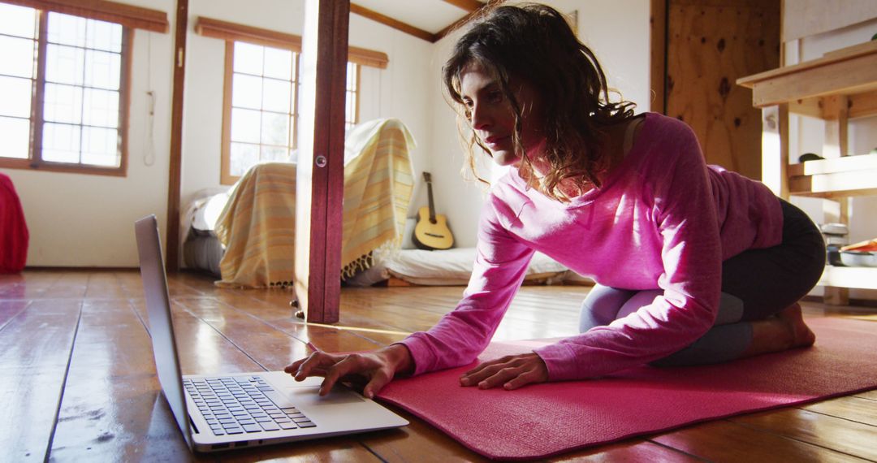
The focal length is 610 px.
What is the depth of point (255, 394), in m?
0.696
